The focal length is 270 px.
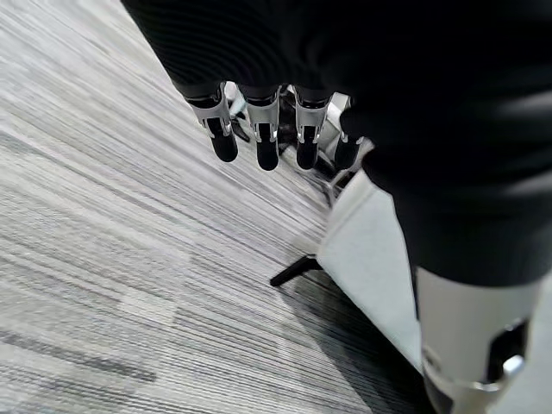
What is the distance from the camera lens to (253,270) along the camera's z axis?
636 millimetres

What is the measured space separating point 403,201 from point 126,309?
40.6 centimetres

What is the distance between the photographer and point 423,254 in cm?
6.6

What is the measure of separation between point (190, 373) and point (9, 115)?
52.3 cm

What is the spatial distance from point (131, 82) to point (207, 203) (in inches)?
21.21

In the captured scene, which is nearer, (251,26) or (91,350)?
(251,26)

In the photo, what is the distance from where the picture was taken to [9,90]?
0.494 m

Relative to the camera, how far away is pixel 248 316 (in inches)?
20.56

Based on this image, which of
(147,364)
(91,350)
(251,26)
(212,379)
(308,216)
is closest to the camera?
(251,26)

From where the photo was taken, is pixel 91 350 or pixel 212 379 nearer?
pixel 91 350

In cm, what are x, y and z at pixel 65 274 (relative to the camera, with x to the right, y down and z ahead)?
(-27.4, 6.6, 34.4)

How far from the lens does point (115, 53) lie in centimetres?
95.4

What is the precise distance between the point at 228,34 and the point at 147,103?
96.6 centimetres

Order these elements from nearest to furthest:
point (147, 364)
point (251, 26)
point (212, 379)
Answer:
point (251, 26) < point (147, 364) < point (212, 379)

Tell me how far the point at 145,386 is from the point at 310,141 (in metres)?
0.341

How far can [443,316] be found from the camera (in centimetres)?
7.0

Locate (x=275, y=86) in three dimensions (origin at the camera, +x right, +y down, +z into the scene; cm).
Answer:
(-0.3, -6.6, 13.1)

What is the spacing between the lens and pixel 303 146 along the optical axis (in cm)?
18.0

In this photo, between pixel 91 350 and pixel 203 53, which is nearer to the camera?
pixel 203 53

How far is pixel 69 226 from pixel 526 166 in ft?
1.611

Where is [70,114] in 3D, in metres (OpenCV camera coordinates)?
(-0.446, -0.228, 0.570)

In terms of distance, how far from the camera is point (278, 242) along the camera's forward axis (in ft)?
2.716

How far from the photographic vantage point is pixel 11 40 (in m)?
0.597
